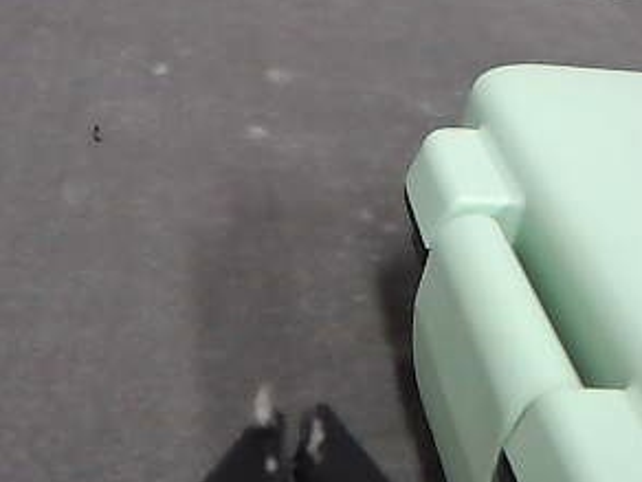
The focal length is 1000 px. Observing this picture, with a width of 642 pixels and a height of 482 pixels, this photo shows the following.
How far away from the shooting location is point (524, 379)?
231 mm

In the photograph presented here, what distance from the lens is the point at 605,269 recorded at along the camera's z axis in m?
0.250

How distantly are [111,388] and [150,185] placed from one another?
12.9 cm

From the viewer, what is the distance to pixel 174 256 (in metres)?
0.380

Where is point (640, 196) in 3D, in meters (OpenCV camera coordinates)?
(0.088, -0.012, 0.279)

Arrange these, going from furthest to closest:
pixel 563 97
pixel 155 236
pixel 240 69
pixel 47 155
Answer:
pixel 240 69 > pixel 47 155 > pixel 155 236 > pixel 563 97

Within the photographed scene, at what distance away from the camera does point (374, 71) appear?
0.558 metres

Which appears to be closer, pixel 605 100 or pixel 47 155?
pixel 605 100

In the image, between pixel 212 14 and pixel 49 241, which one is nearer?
pixel 49 241

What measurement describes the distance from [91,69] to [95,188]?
4.77 inches

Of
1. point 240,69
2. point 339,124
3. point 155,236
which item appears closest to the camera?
point 155,236

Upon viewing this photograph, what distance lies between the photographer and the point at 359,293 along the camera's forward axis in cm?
37.5

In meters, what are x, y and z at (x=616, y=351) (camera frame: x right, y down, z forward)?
(0.067, 0.025, 0.231)

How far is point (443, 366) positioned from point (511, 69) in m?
0.122

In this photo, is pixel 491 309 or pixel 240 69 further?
pixel 240 69

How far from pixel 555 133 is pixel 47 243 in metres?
0.191

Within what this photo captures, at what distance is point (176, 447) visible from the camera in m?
0.297

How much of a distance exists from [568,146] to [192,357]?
0.138 metres

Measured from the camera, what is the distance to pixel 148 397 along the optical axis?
31.3cm

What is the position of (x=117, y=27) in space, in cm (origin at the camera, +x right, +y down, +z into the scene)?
(-11.6, -12.2, 56.3)

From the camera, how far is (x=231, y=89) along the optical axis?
20.21 inches

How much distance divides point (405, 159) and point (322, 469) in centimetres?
37.8

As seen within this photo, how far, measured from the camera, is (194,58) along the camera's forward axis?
1.782ft
